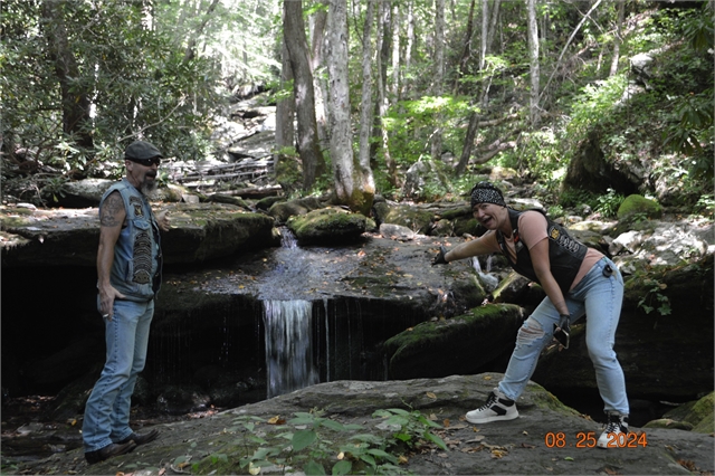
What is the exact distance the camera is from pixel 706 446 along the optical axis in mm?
4023

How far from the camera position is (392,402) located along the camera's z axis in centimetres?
470

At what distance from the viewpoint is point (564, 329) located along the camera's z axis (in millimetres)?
3764

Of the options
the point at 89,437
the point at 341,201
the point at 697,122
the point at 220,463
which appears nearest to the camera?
the point at 220,463

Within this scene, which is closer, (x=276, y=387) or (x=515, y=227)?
(x=515, y=227)

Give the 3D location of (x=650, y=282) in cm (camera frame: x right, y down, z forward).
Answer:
(418, 63, 801)

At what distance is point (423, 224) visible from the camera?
43.6 ft

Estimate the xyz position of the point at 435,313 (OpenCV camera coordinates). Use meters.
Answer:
(1.24, 1.20, 8.98)

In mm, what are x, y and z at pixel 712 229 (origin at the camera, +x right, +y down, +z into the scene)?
(6216, -147, 9852)

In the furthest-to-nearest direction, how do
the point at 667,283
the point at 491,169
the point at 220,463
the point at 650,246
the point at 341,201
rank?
the point at 491,169, the point at 341,201, the point at 650,246, the point at 667,283, the point at 220,463

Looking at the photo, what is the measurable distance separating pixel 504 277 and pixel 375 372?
3145 millimetres

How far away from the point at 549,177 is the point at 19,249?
14.1 meters

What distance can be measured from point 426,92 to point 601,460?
2276 centimetres

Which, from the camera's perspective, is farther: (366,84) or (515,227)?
(366,84)

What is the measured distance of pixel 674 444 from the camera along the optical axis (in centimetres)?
400

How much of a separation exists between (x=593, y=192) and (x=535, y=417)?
11.7 metres

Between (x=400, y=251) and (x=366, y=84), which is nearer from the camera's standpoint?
(x=400, y=251)

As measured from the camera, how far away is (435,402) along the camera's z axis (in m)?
4.64

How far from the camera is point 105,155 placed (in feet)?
35.1

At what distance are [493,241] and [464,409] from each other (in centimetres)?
139

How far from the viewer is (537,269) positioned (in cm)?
381

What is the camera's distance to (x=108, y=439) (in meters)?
4.07

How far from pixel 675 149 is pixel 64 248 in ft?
26.6
